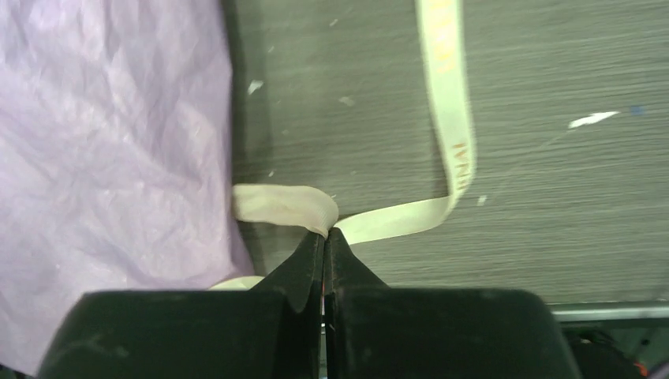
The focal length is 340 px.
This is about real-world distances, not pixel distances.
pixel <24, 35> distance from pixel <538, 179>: 344 mm
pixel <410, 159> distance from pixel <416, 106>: 38 mm
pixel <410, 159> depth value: 247 mm
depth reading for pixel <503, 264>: 270 mm
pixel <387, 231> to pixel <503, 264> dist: 98 mm
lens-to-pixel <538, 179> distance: 247 mm
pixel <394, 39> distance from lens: 220 mm
